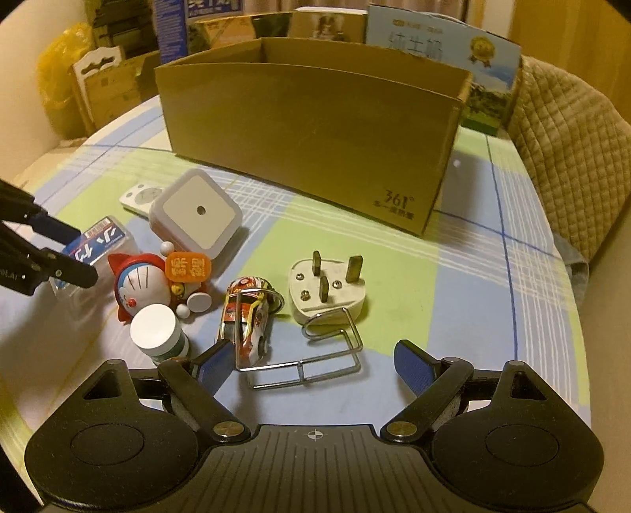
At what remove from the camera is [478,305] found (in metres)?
0.208

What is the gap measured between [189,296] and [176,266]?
0.92 inches

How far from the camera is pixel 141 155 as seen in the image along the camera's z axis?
0.353m

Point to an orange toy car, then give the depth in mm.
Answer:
[249,316], 173 mm

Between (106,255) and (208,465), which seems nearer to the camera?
(208,465)

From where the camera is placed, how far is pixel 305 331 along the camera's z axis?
190 mm

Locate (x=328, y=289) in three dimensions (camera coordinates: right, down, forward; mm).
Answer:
(8, 10, 178)

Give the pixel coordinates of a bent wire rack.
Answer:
(315, 360)

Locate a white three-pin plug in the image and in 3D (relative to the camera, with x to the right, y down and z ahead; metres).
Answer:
(325, 290), at (0.006, 0.010, 0.177)

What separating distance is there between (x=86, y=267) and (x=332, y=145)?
0.214 meters

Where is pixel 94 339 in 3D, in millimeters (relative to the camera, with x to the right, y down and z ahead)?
(-166, 50, 172)

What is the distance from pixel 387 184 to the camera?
9.15 inches

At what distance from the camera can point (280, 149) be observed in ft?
0.851

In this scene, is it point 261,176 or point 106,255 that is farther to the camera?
point 261,176

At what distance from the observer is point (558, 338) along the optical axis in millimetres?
185

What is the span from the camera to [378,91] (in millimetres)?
177

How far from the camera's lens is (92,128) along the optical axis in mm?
1038

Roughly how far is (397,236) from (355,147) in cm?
8.7

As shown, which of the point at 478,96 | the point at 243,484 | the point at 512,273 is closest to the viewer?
the point at 243,484

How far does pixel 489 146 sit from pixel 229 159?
0.419 meters
